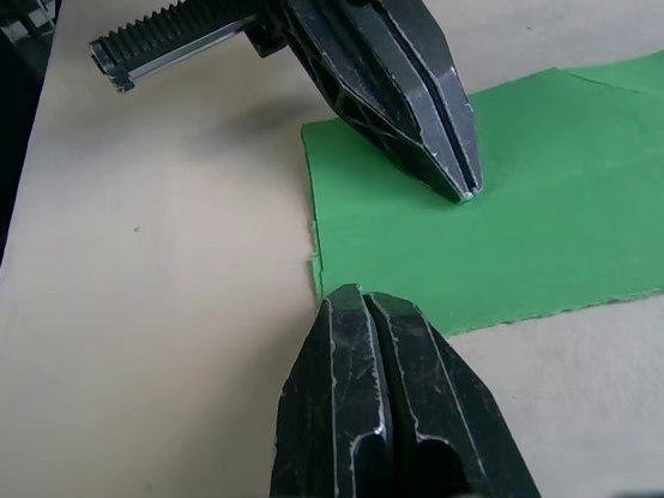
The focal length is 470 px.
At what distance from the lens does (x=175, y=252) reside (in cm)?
12.1

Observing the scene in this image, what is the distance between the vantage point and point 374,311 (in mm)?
86

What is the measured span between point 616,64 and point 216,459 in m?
0.145

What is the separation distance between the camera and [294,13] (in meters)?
0.109

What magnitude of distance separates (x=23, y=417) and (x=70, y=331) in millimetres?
20

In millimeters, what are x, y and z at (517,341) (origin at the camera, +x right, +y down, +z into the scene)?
(37, 18, 93)

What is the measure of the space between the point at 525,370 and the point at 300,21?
3.53 inches

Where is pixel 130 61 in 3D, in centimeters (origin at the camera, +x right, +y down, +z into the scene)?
(-4.9, -4.6, 11.4)

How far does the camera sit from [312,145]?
0.437 feet

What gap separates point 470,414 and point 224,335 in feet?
0.198

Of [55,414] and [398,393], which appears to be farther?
[55,414]

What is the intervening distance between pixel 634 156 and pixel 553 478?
0.257 feet

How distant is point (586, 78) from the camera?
130 mm

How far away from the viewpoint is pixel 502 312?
9.7 cm

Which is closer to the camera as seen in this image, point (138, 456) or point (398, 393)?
point (398, 393)

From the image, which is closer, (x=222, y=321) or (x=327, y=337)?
(x=327, y=337)

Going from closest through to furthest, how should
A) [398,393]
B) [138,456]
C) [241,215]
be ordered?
[398,393] → [138,456] → [241,215]

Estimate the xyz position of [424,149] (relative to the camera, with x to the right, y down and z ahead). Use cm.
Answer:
(2.1, -2.3, 10.7)

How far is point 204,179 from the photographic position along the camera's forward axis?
0.135 meters

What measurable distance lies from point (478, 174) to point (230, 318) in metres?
0.068

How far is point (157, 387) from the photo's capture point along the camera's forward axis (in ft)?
0.327

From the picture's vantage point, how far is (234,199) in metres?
0.129

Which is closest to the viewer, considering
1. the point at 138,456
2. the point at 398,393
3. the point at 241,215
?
the point at 398,393
